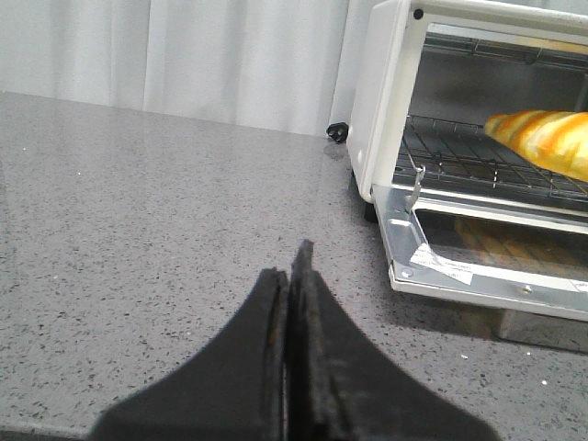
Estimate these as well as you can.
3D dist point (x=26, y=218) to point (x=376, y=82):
31.5 centimetres.
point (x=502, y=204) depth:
40.9 centimetres.
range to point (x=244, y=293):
29.5 centimetres.
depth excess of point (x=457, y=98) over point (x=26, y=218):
27.3 centimetres.
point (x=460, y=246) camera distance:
40.8 centimetres.
